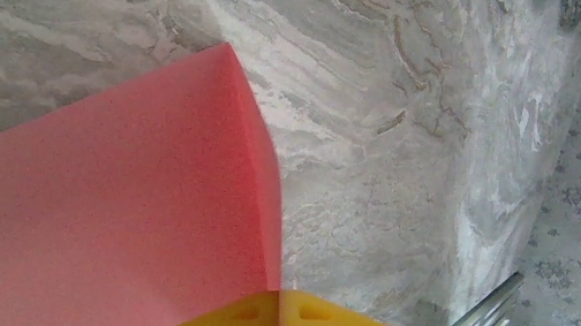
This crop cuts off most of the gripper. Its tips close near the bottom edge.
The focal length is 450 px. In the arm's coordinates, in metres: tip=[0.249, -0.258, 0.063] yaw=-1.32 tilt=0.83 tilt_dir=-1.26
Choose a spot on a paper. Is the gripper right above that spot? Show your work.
Paper: at (115, 218)
Where the gripper would land: (149, 230)
Offset right in the picture ≈ -0.009 m
Offset up in the picture ≈ 0.008 m
Picture right, in the arm's axes = (cos(yaw), sin(yaw)) = (cos(-1.32), sin(-1.32)) = (0.248, -0.969)
Picture up, in the arm's axes = (-sin(yaw), cos(yaw)) = (0.969, 0.248)
Move = offset right * picture right + offset up * picture up = -0.009 * (0.248, -0.969) + 0.008 * (0.969, 0.248) = (0.006, 0.011) m
Goal = tip + move = (0.249, -0.258) + (0.006, 0.011) = (0.255, -0.247) m
Length of the move = sqrt(0.006^2 + 0.011^2) = 0.013 m
Lined up (within 0.02 m)? 0.013 < 0.02, so yes
